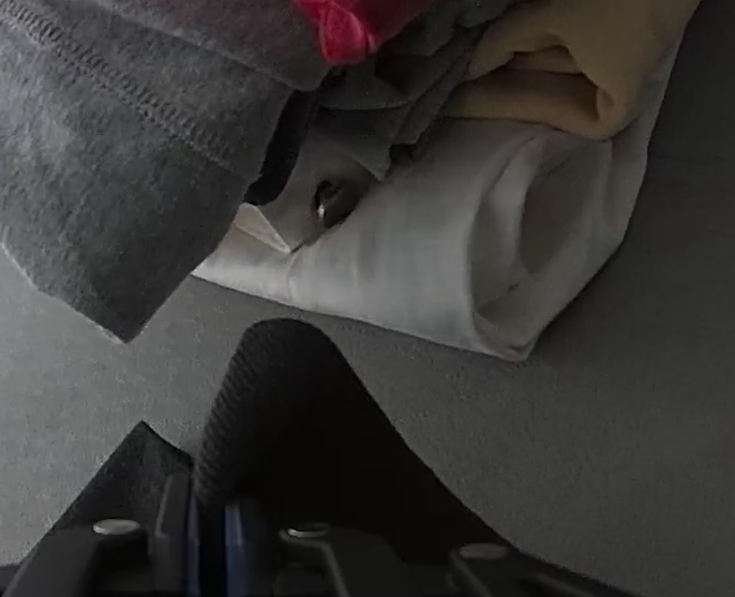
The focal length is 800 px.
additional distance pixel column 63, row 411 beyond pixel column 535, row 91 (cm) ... 6.8
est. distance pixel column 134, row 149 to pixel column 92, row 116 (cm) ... 1.2
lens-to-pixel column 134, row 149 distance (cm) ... 16.1
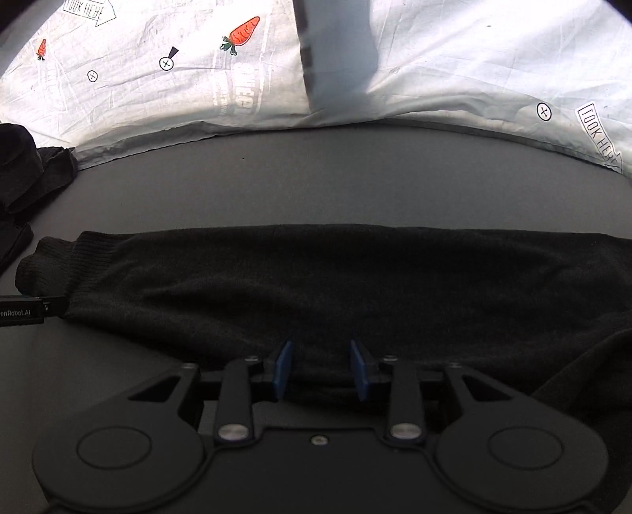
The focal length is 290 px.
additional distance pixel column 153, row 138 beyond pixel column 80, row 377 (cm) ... 23.4
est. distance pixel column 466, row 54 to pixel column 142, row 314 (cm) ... 44.0
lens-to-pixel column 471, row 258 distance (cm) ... 18.9
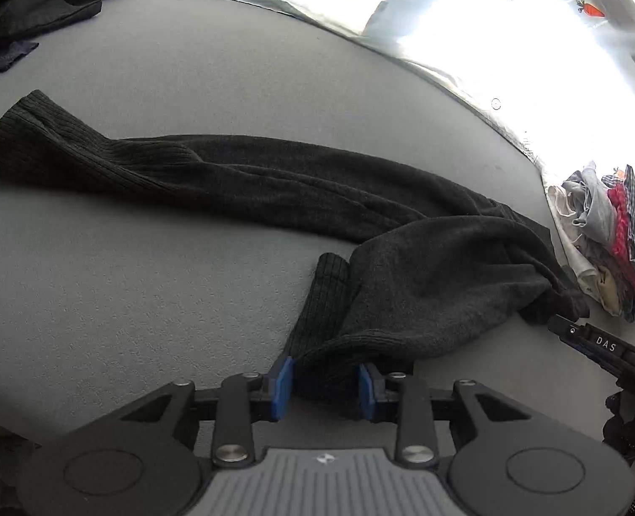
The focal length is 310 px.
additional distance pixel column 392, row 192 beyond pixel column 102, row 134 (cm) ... 9.0
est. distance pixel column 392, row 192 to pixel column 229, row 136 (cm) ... 17.0
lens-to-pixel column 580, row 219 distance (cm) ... 44.5
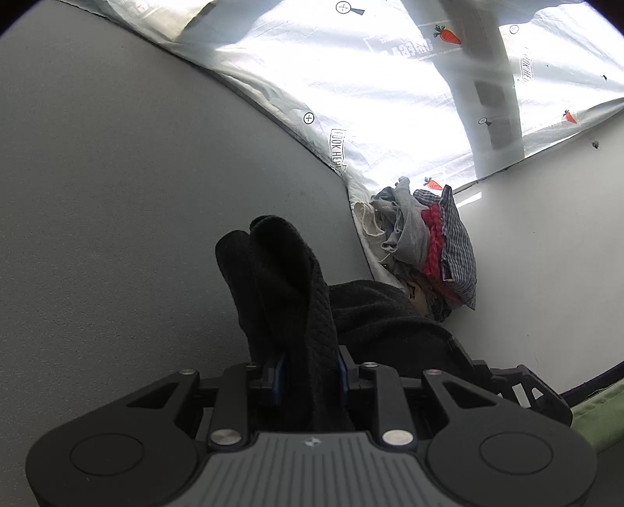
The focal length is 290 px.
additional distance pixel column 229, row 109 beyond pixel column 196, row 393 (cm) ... 32.7
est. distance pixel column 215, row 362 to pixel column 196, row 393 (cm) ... 15.0
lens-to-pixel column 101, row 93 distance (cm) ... 20.5
